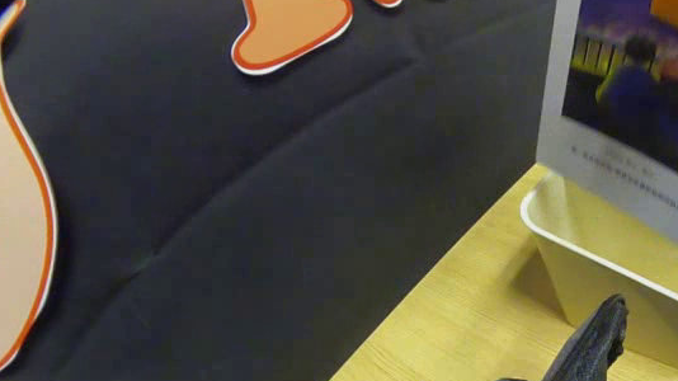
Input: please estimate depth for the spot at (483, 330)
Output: 461 millimeters.
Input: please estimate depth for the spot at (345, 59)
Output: 399 millimeters.
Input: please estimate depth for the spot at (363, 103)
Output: 430 millimeters.
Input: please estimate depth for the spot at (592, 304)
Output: 332 millimeters.
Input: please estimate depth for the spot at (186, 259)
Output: 374 millimeters.
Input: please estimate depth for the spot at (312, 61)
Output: 380 millimeters.
